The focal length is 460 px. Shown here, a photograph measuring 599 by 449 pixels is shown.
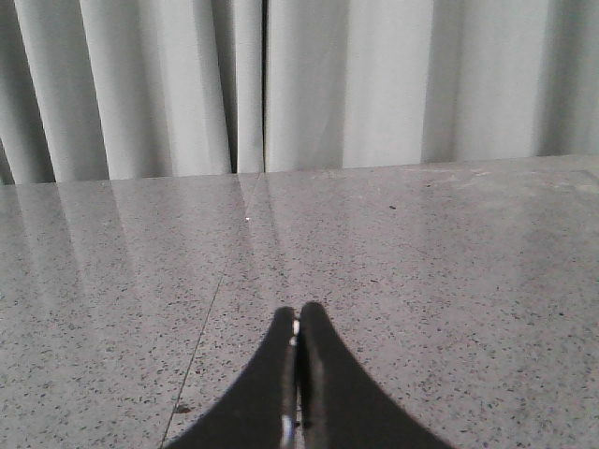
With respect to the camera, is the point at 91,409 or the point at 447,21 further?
the point at 447,21

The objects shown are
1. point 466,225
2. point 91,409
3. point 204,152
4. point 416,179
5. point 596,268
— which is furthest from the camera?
point 204,152

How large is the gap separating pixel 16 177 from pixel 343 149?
1.670 feet

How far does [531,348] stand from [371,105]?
0.476 m

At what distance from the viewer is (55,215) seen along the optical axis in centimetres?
55.6

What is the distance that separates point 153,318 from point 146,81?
1.541 feet

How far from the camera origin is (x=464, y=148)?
0.706 m

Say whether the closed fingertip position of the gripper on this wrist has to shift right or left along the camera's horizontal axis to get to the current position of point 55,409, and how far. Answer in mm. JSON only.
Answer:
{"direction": "left", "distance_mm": 132}

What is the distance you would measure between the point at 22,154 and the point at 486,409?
732 millimetres

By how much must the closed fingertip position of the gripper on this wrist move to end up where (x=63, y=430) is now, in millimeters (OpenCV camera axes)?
(-120, 77, 117)

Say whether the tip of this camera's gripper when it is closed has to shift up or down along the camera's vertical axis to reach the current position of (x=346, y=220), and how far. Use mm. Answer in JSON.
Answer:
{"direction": "up", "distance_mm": 25}

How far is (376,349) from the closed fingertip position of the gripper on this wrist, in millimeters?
178

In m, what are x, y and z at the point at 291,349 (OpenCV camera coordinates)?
(-0.001, 0.026, 0.089)

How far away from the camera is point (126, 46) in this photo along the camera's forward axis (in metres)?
0.663

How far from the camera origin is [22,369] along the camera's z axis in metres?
0.282

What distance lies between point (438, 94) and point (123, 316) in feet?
1.744

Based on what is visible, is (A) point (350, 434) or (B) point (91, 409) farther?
(B) point (91, 409)

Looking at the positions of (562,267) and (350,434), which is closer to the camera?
(350,434)

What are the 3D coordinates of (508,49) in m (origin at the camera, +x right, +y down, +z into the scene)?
(0.294, -0.229, 0.645)

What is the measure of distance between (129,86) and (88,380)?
1.686ft

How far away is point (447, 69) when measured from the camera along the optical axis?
0.662 meters

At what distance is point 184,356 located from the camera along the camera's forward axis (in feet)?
0.933

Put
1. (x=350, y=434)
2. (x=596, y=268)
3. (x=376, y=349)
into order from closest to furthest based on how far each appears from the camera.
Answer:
(x=350, y=434) < (x=376, y=349) < (x=596, y=268)

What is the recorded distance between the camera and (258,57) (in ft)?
2.129

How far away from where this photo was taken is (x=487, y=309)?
316mm

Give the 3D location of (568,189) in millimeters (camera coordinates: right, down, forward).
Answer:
(319, -29, 546)

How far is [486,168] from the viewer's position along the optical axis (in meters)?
0.645
